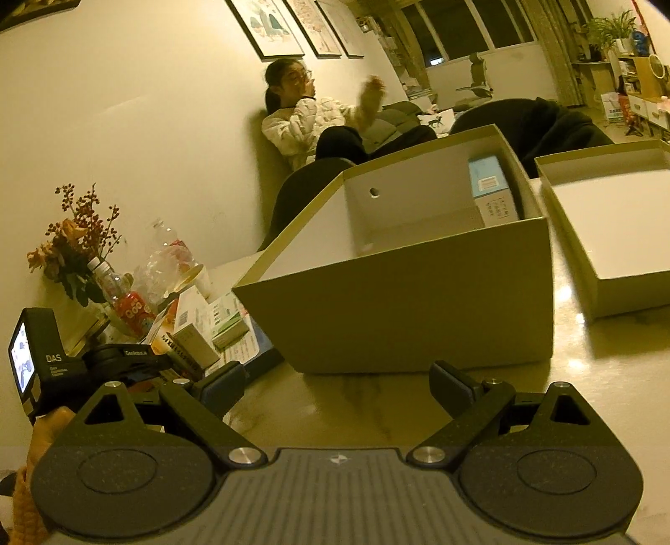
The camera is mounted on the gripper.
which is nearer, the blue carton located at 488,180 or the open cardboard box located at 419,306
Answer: the open cardboard box
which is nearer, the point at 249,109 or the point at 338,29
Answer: the point at 249,109
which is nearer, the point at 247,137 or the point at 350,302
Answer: the point at 350,302
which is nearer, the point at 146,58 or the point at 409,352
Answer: the point at 409,352
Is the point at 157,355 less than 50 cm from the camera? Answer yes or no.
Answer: yes
